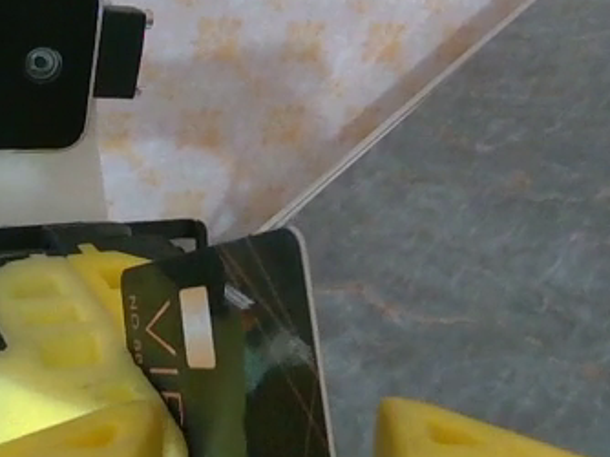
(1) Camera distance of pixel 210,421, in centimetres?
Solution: Roughly 9.9 centimetres.
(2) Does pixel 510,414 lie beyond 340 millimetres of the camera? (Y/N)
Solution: Y
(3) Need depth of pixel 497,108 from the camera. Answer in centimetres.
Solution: It's roughly 64.9 centimetres from the lens.
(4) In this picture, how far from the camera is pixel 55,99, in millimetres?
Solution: 157 millimetres, roughly.
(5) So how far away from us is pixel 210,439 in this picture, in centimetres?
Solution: Approximately 9.9 centimetres.
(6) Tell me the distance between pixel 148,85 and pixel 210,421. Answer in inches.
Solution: I'd say 24.7 inches.
